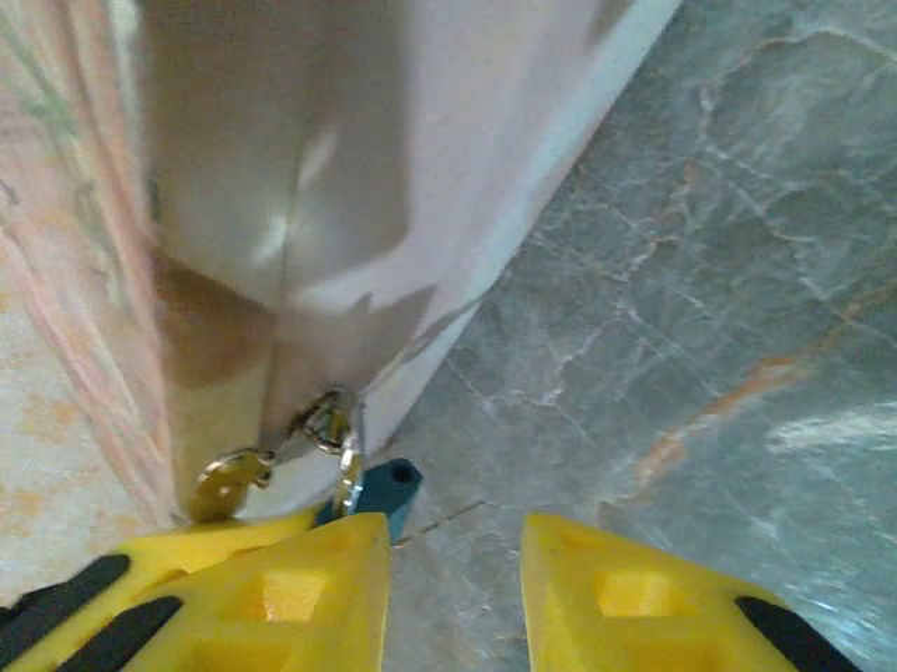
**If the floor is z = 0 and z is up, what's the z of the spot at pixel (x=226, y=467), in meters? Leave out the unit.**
0.078

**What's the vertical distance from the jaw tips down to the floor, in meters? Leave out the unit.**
0.056

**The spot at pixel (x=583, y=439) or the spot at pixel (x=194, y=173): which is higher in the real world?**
spot at pixel (x=194, y=173)

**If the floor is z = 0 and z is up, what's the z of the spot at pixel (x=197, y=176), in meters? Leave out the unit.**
0.079

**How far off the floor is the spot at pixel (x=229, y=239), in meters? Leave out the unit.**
0.076

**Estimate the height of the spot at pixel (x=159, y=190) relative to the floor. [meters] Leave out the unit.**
0.082

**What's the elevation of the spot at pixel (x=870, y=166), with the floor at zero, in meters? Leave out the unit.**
0.000

